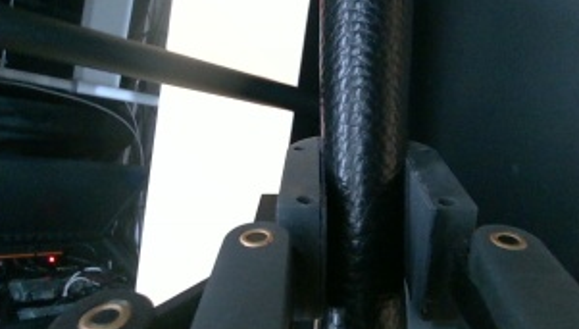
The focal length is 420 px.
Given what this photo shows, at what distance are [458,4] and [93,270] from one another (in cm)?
165.8

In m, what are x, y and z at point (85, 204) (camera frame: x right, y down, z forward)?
(-0.713, 0.140, 1.518)

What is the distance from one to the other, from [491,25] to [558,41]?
27 mm

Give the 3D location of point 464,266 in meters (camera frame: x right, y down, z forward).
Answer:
(0.032, 0.019, 0.075)

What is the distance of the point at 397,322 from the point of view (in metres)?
0.092

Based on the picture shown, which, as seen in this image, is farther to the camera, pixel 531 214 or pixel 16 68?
pixel 16 68

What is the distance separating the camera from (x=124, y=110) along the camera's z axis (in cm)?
156.9

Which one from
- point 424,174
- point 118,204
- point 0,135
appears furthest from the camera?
point 118,204

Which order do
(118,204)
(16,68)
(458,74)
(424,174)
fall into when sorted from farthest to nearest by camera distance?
1. (118,204)
2. (16,68)
3. (458,74)
4. (424,174)

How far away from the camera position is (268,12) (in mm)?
275

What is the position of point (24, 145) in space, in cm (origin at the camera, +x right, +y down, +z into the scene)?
(-86.5, -6.4, 141.7)

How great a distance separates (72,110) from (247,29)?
1379 millimetres

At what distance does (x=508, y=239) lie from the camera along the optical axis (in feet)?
0.237

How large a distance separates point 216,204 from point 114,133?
1.414 meters

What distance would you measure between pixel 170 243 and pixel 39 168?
1217 mm

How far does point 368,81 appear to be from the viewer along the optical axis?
0.091 metres

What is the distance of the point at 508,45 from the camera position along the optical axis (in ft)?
0.523

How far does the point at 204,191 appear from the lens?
31.8 centimetres

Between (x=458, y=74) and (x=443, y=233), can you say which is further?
(x=458, y=74)

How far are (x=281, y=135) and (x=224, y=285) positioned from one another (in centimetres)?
20.0

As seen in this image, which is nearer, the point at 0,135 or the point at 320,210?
the point at 320,210

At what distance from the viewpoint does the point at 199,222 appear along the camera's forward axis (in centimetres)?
32.2

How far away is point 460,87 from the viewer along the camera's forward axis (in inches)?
6.85
